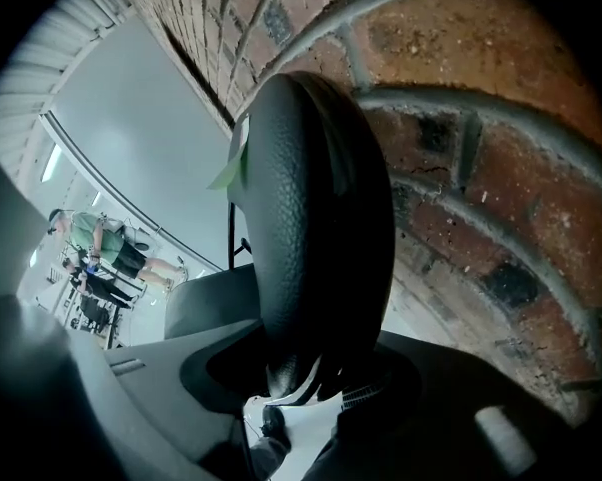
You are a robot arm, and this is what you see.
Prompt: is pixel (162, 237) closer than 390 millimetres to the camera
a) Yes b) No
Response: b)

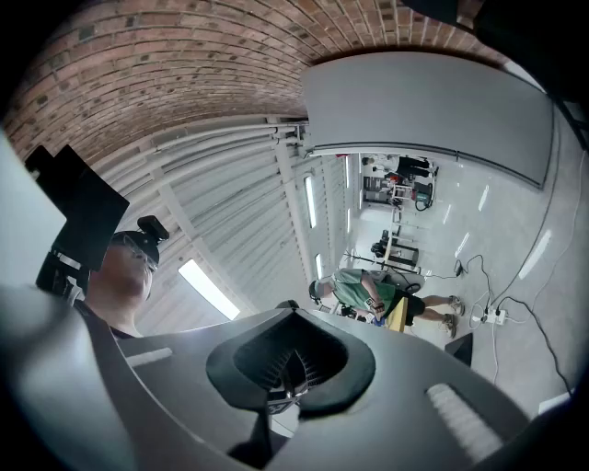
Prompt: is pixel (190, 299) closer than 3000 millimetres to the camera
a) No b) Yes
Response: b)

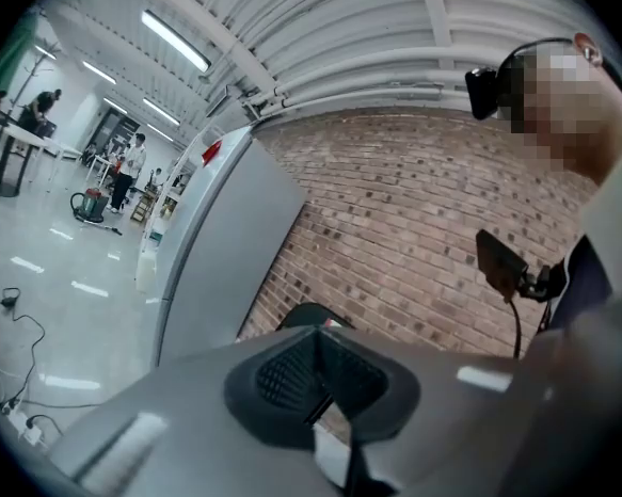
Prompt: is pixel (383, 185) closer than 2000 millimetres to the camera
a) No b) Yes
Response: b)

